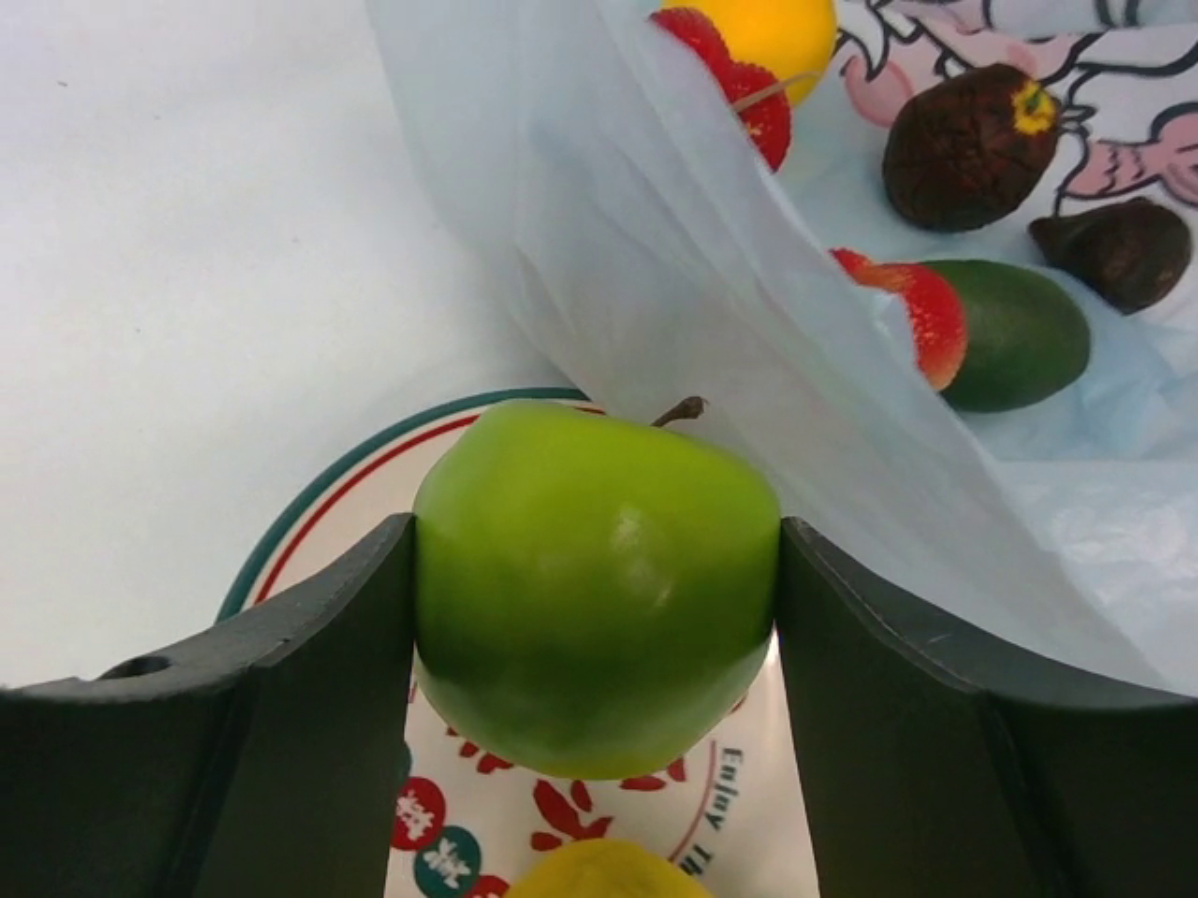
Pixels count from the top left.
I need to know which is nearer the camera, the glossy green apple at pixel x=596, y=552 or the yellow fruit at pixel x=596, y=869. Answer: The glossy green apple
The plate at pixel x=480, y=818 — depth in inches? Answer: 8 in
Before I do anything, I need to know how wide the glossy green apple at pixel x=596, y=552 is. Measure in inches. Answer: 3 in
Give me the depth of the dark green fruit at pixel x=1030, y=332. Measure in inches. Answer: 11 in
